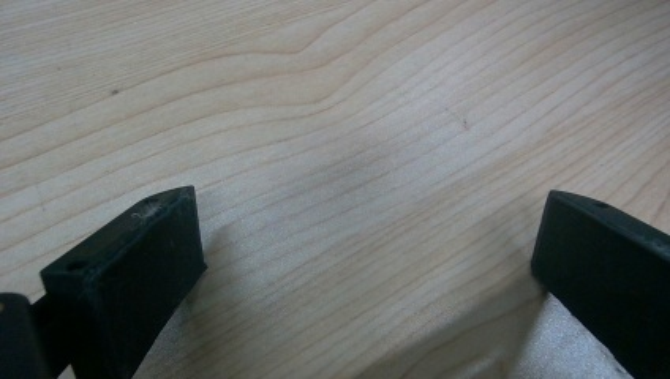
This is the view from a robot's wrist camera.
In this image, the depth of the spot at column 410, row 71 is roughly 126 millimetres.
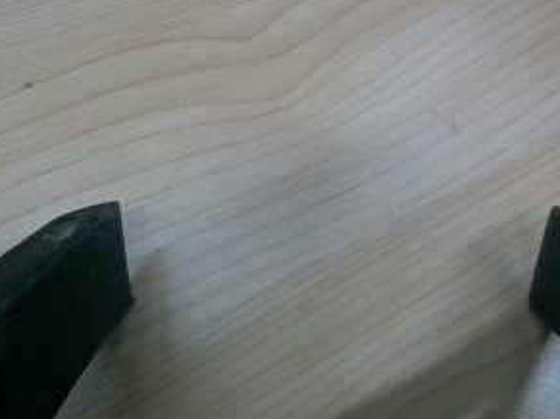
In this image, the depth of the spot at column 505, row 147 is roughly 112 millimetres.
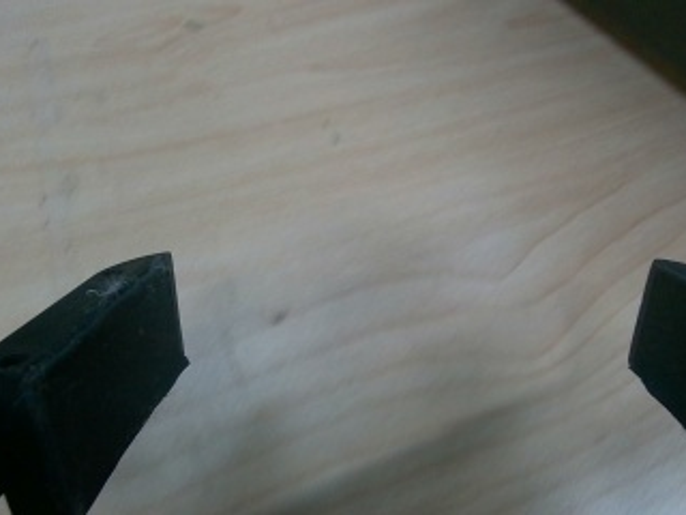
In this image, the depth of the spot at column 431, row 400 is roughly 120 millimetres.
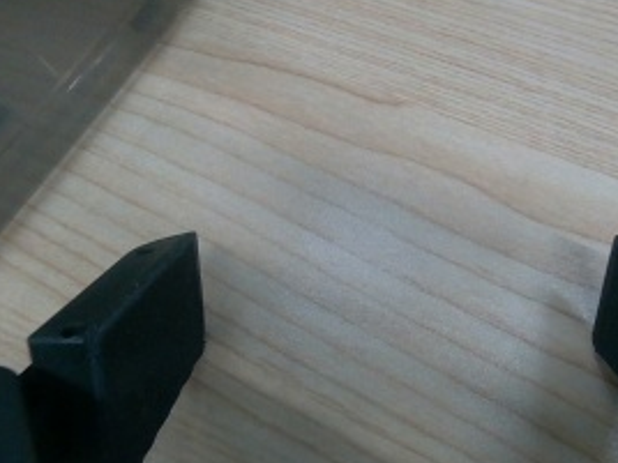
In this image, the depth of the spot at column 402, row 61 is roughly 137 millimetres.
